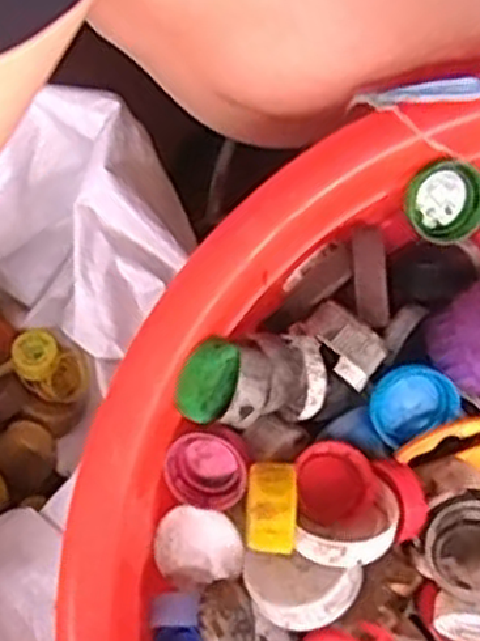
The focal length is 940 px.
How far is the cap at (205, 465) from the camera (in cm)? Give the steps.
Edge pixels: (162, 470), (247, 470)
Real span ≈ 3.1 cm
Span in pixels = 247 - 162 = 85 px
Depth = focal length · real span / span in pixels = 940 · 3.1 / 85 = 34.3 cm
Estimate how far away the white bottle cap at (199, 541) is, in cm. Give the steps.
Edge pixels: (153, 546), (244, 546)
Real span ≈ 3.4 cm
Span in pixels = 244 - 153 = 91 px
Depth = focal length · real span / span in pixels = 940 · 3.4 / 91 = 35.1 cm
